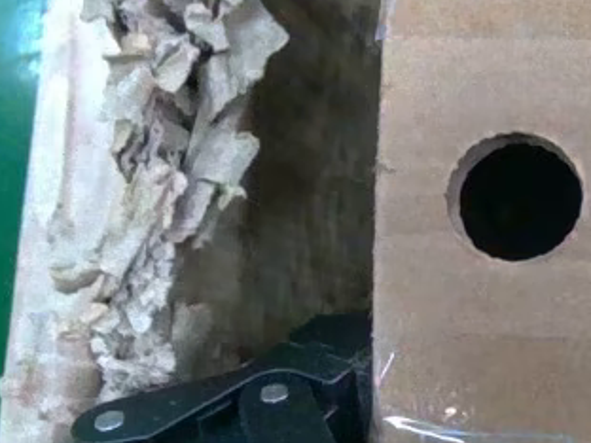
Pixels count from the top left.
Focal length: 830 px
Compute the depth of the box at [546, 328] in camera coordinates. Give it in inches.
4.6 inches or so.

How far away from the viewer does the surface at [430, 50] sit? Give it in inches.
Looks like 5.0 inches.

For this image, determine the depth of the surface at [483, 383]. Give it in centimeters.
Approximately 11.8 centimeters.

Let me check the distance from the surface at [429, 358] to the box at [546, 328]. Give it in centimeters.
Estimated: 1.8 centimeters.

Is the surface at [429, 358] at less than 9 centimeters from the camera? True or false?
False

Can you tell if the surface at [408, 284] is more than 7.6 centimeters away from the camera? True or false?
True

